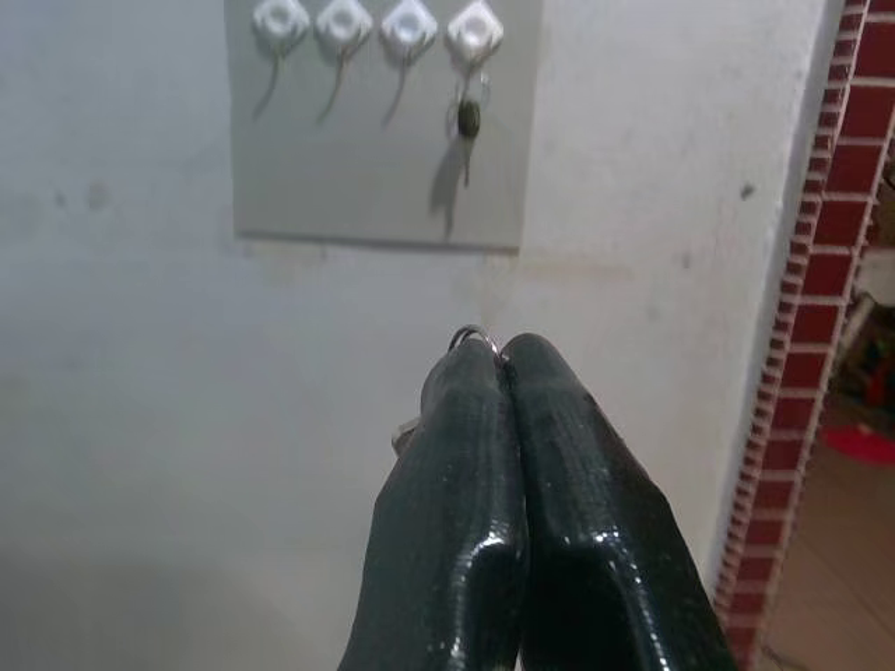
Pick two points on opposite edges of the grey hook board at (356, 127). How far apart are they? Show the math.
Actual span ≈ 28.7 cm
Edge pixels: (231, 127), (530, 127)
Span in the image = 530 - 231 = 299 px
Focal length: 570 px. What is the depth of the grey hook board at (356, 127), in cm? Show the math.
Distance from the camera = focal length * actual span / span in the image = 570 * 28.7 / 299 = 54.7 cm
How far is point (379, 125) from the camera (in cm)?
54.2
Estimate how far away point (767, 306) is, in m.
0.592
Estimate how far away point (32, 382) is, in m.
0.619
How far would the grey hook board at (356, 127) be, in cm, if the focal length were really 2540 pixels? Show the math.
Distance from the camera = focal length * actual span / span in the image = 2540 * 28.7 / 299 = 243.8 cm
